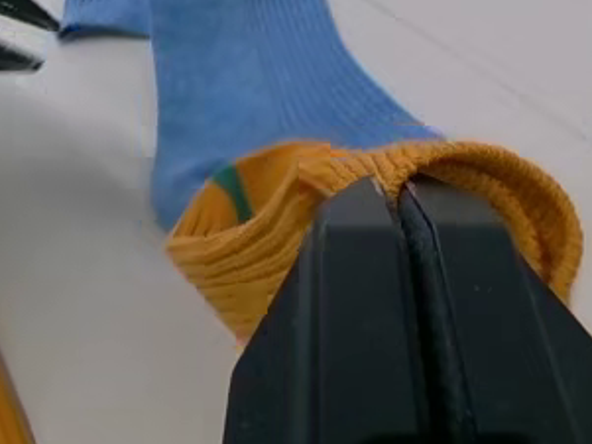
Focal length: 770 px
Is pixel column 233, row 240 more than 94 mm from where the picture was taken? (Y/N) Y.
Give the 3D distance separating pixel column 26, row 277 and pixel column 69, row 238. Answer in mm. 18 mm.
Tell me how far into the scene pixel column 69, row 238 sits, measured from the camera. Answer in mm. 256 mm.
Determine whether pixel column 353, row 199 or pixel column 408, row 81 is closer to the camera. Pixel column 353, row 199.
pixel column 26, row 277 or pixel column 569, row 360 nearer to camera Pixel column 569, row 360.
